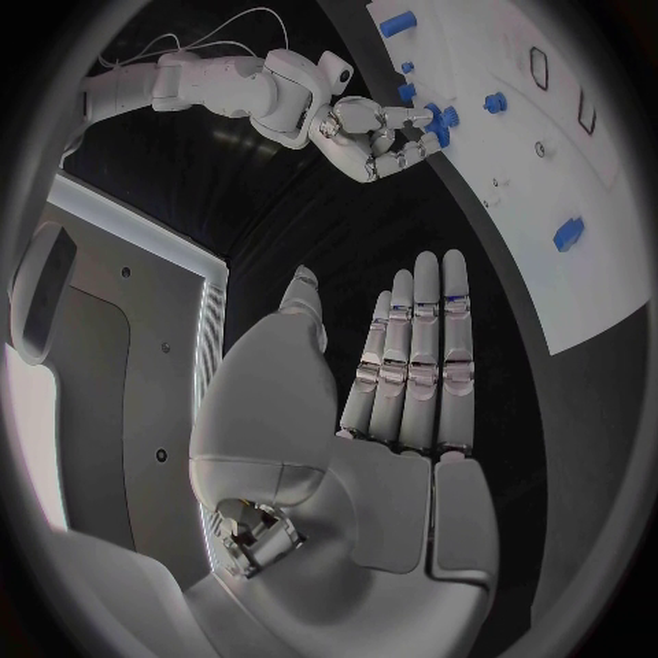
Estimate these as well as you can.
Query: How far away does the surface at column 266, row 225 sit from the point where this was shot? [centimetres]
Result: Around 122.1 cm
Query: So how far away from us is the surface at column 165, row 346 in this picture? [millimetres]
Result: Around 1013 mm
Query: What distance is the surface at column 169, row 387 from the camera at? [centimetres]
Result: Around 97.5 cm
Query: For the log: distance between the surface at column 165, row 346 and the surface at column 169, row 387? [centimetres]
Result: Around 23.9 cm
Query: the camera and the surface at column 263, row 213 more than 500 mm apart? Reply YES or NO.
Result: YES
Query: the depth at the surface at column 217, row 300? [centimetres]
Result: Around 139.4 cm
